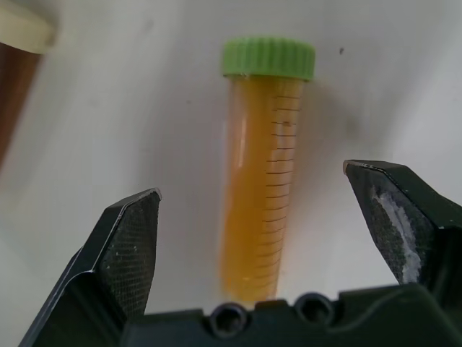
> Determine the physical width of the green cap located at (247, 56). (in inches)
0.5 in
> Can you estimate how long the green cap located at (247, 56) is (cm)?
3.3 cm
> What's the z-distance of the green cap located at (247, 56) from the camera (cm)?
9.7 cm
